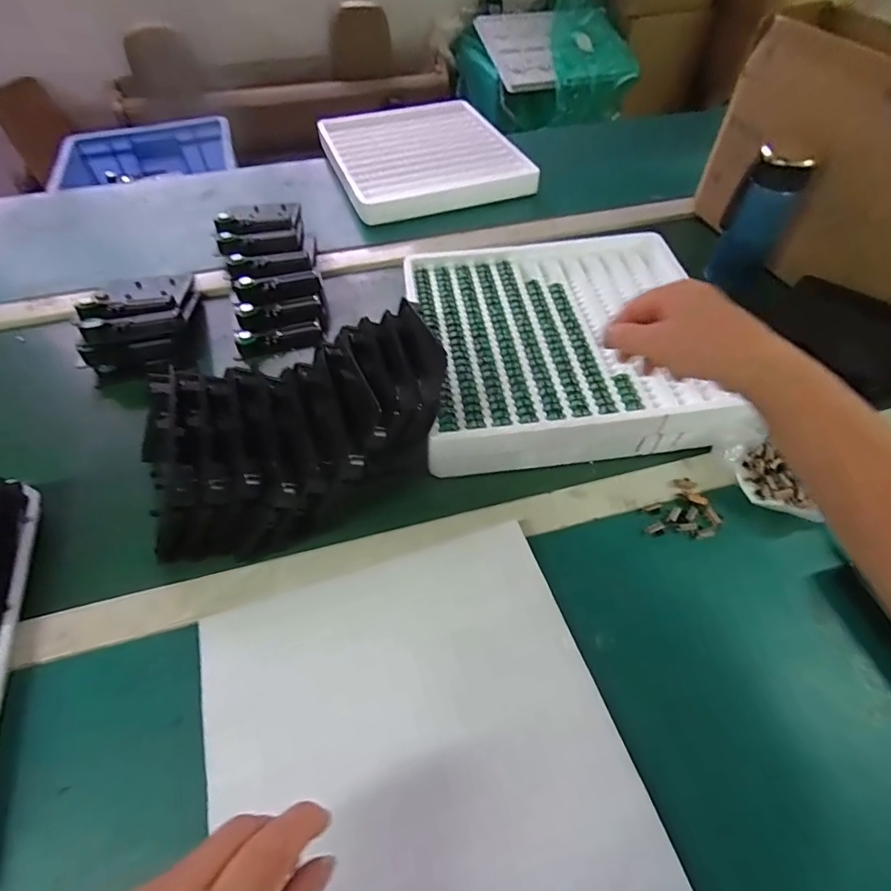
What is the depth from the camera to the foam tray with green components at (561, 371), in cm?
55.0
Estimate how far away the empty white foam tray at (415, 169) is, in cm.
84.3
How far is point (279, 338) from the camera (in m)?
0.589
